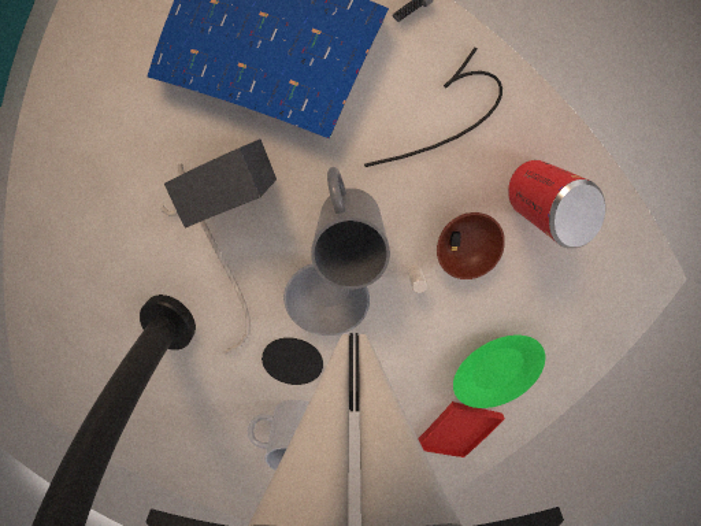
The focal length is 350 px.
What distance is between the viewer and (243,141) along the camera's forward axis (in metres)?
0.369

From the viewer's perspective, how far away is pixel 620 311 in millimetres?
479

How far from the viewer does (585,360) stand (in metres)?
0.525

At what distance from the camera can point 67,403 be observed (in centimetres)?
59.8

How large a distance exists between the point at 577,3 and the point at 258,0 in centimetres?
108.0

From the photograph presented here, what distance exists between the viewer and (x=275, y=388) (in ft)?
1.755

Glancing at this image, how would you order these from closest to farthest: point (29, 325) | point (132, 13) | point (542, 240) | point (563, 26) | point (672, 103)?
point (132, 13), point (542, 240), point (29, 325), point (563, 26), point (672, 103)

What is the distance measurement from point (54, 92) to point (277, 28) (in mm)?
342

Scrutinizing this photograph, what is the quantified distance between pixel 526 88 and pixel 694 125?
1.354 m

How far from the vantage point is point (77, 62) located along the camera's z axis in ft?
1.007

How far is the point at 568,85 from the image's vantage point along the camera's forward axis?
848mm

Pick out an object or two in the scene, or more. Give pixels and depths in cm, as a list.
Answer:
- book (270, 54): 29.8 cm
- bowl (323, 303): 45.8 cm
- block (222, 184): 31.0 cm
- mug (349, 241): 42.0 cm
- plug (455, 240): 41.0 cm
- can (557, 203): 28.8 cm

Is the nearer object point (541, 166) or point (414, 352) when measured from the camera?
point (541, 166)

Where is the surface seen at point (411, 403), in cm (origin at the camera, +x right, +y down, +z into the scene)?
(10.3, 23.7, 55.2)

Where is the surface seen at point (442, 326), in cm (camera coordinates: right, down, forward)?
(13.2, 9.1, 48.1)

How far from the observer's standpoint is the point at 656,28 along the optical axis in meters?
0.706

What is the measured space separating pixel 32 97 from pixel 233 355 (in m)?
0.514

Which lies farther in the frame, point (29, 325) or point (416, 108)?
point (29, 325)
